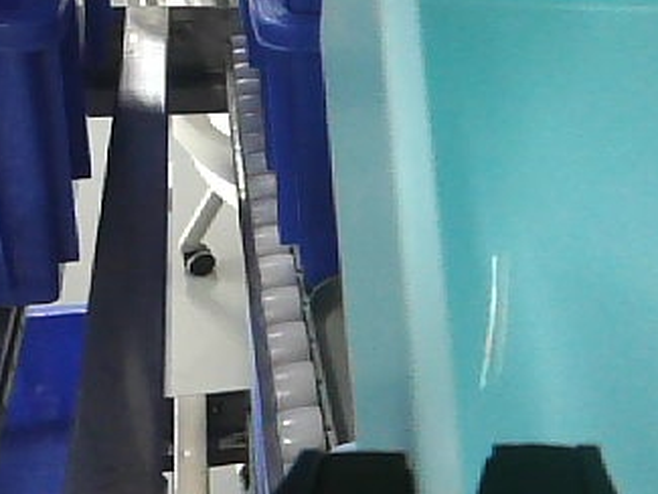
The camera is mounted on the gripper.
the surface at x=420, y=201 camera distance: 0.133 metres
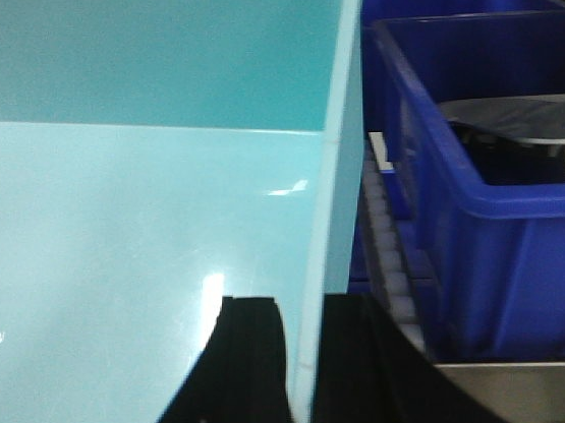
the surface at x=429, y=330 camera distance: 0.441 metres
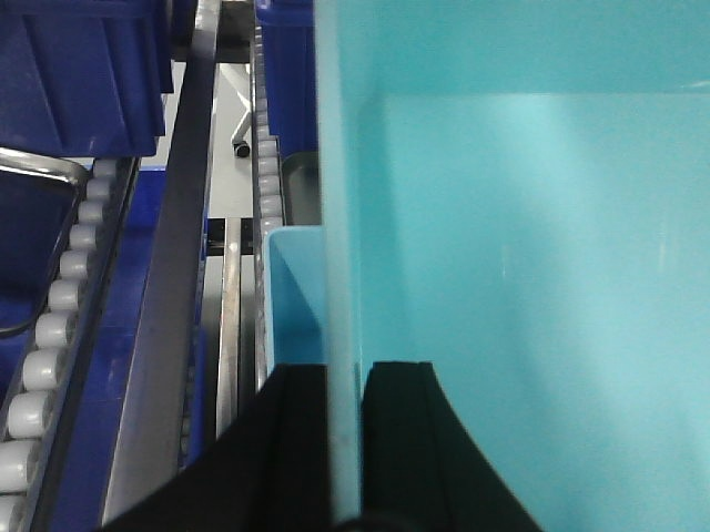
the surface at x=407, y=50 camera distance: 0.225 metres
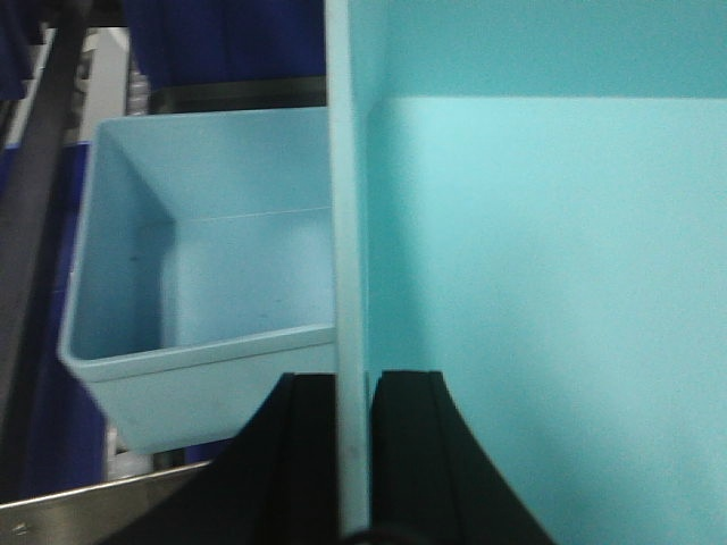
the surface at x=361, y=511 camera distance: 0.086 metres
